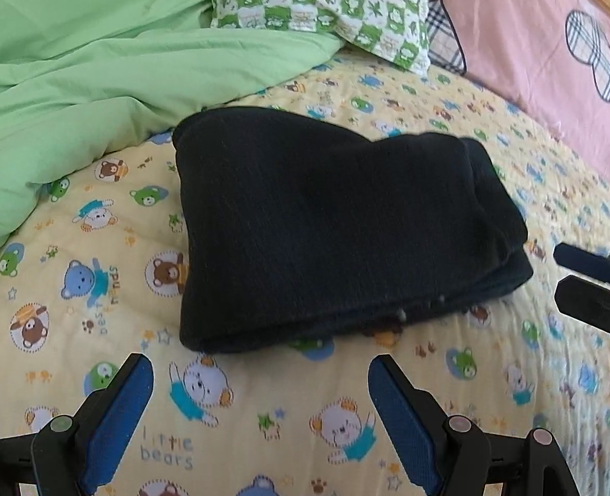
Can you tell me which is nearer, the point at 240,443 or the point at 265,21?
the point at 240,443

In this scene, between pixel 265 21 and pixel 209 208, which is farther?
pixel 265 21

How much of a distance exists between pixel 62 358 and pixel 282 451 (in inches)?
4.99

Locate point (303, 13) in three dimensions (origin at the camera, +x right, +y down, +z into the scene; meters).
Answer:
(0.011, -0.324, 0.360)

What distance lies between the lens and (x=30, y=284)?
0.479ft

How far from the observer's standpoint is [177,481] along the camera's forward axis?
111mm

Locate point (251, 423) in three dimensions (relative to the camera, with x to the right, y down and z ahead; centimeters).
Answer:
(-2.4, 8.5, 13.7)

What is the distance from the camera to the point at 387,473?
132 mm

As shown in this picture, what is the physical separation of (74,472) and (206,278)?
9.5 centimetres

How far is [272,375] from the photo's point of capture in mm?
155

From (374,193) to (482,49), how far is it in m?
0.506

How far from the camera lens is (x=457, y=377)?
0.175 meters

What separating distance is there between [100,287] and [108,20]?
0.386 metres

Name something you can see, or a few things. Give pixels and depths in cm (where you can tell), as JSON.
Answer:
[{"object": "yellow bear-print bedsheet", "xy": [255, 452], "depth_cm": 12.9}, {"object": "black pants", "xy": [334, 227], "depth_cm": 15.3}, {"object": "green duvet", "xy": [22, 92], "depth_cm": 18.2}, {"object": "pink headboard cover", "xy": [579, 55]}]

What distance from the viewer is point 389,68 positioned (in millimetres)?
455

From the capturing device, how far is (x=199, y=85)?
0.905 feet

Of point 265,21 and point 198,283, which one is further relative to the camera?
point 265,21

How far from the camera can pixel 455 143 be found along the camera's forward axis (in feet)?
0.692
